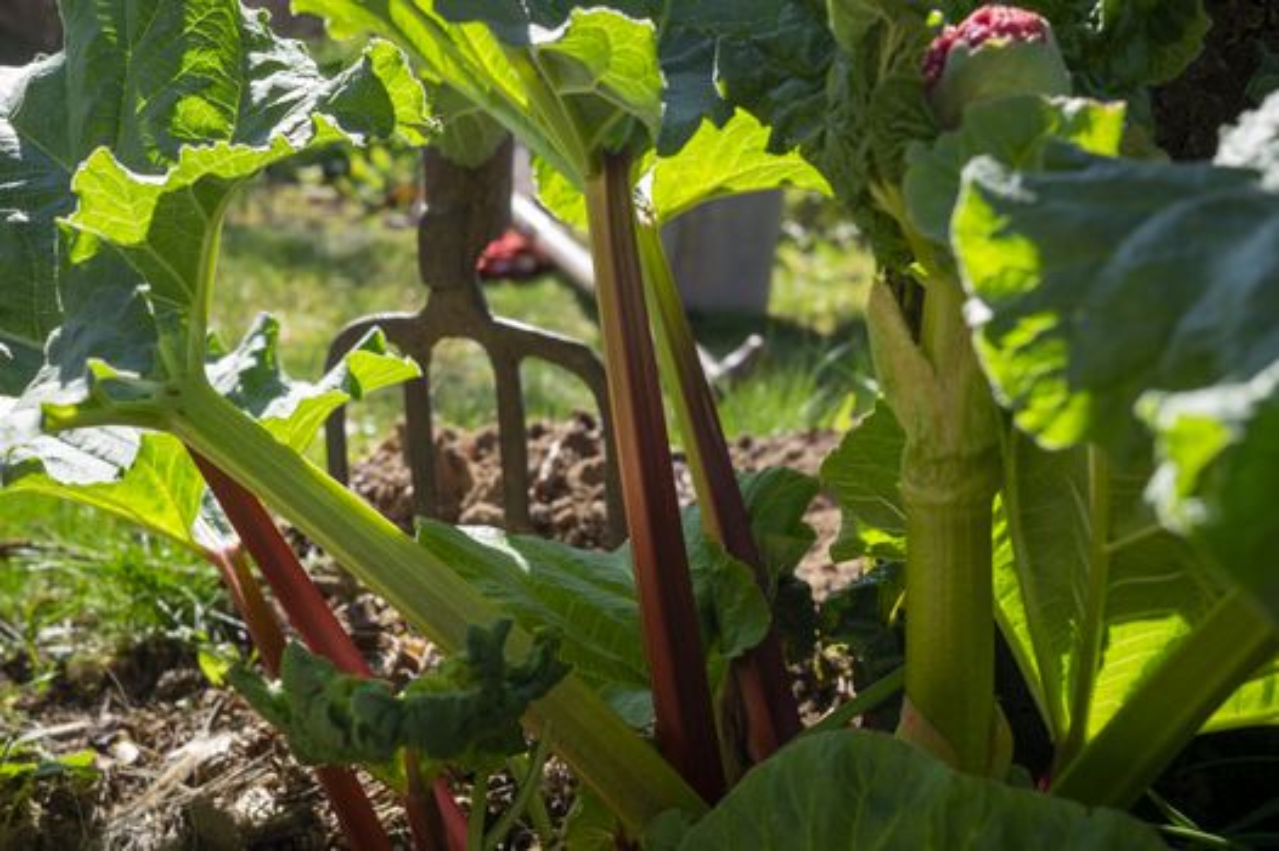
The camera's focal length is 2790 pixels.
width of the red rhubarb stalk seen at <650, 489>? (Unit: m) Leave out the unit. Answer: 0.02
Compare the depth of the garden fork and the red rhubarb stalk seen at <650, 489>. Which is farther? Answer: garden fork
Judging by the image, how wide do you think the garden fork is? (Unit: m) Leave out the unit. Answer: 0.16
